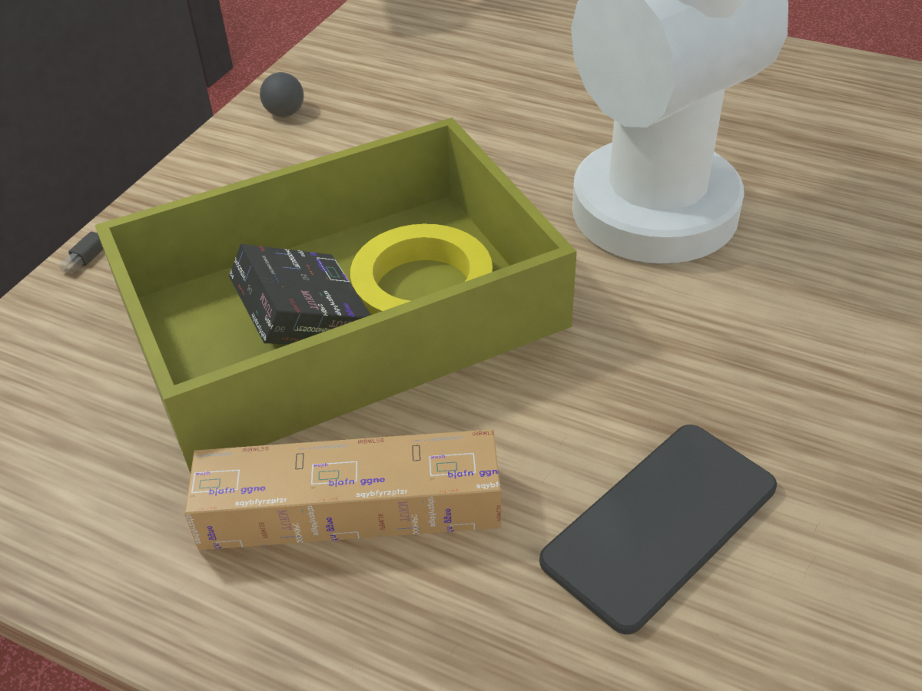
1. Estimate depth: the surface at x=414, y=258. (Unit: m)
0.827
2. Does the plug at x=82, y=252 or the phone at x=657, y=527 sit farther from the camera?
plug
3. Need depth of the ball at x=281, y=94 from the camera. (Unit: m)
0.964
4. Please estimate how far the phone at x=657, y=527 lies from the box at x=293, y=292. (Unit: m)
0.302
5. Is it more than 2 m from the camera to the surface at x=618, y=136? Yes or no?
no
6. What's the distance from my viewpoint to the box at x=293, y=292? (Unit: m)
0.726
